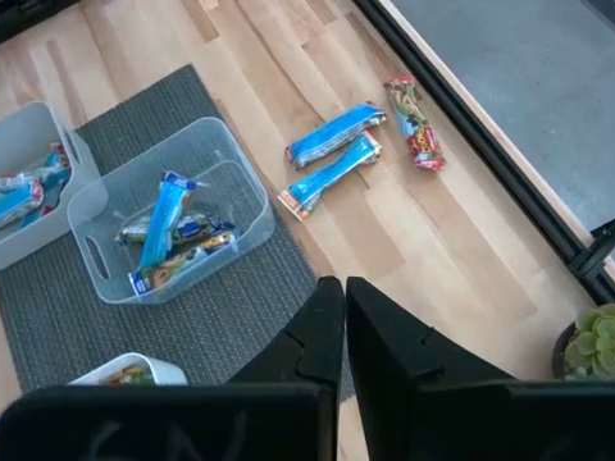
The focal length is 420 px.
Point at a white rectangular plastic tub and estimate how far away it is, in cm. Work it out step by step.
Position in the image: (199, 153)
Endpoints: (132, 160), (202, 277)
Size in pixels = sqrt((202 - 132)^2 + (277 - 160)^2) = 136 px
Physical size: about 15.0 cm
Depth = focal length * physical size / size in pixels = 420 * 15.0 / 136 = 46.3 cm
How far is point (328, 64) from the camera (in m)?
0.56
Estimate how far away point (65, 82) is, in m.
0.61
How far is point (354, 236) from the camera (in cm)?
48.0
